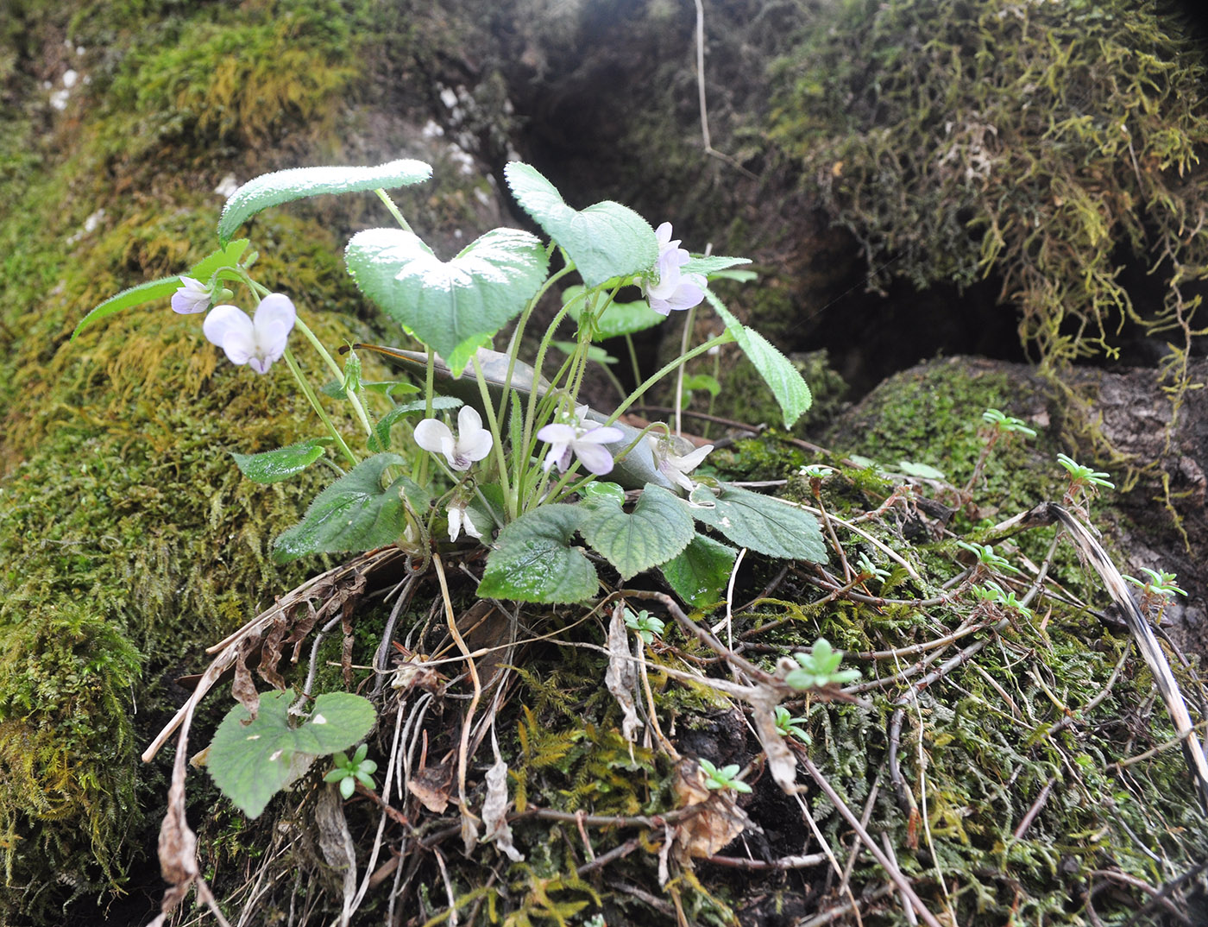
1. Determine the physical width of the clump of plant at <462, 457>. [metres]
approx. 0.158 m
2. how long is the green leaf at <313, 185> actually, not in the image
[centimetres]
approx. 4.2 cm
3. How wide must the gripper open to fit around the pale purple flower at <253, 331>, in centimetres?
approx. 1.8 cm
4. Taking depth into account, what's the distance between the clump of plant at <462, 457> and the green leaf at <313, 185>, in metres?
approx. 0.062 m
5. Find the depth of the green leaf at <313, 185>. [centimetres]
approx. 15.2 cm
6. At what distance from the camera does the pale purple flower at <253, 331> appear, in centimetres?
approx. 15.3 cm
